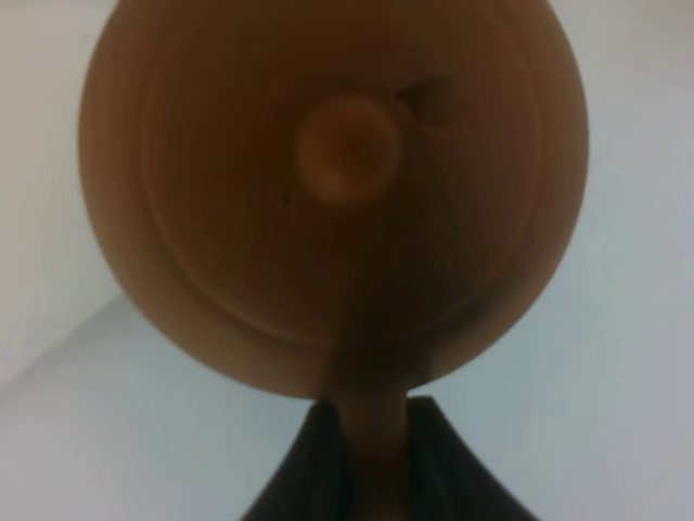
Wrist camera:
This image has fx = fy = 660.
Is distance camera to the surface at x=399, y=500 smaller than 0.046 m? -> No.
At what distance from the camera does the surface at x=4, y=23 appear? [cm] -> 19.7 cm.
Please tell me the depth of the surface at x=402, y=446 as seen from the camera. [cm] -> 10.7 cm.
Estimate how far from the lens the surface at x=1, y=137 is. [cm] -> 24.3 cm.
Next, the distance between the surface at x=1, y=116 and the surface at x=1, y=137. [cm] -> 1.2 cm.
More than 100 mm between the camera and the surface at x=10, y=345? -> Yes.
